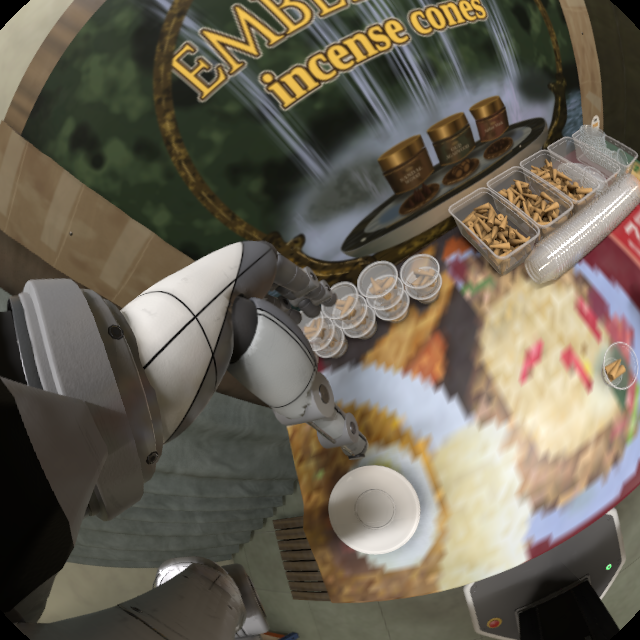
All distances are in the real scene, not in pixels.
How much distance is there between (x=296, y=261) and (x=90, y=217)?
1.206 ft

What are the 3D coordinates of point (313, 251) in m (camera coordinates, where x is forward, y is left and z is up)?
(0.446, 0.011, 0.120)

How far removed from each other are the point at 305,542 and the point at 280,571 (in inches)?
13.13

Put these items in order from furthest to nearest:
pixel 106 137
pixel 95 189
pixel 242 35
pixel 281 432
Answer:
pixel 281 432 > pixel 95 189 > pixel 106 137 > pixel 242 35

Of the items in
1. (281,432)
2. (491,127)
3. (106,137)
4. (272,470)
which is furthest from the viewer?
(272,470)

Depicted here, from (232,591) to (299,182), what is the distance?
47.0 cm

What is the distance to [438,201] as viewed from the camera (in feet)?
1.360

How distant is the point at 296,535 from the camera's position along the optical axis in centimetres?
96.8

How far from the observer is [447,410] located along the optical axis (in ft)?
1.106

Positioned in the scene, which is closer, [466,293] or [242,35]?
[242,35]

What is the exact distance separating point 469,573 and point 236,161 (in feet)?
2.163

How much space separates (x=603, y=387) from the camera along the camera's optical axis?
19.7 centimetres

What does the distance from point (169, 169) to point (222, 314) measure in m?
0.335

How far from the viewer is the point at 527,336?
30.4 centimetres

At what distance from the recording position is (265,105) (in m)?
0.246

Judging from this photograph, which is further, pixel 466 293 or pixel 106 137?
pixel 466 293

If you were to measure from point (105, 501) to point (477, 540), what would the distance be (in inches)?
16.28

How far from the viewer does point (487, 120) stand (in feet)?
0.954

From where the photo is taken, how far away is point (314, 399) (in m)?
0.105

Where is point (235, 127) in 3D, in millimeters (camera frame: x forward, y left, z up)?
(259, 109, 248)

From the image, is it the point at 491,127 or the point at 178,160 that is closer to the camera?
the point at 178,160

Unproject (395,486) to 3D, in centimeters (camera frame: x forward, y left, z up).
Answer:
(31.5, -11.0, -24.3)

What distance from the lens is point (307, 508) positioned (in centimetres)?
38.2
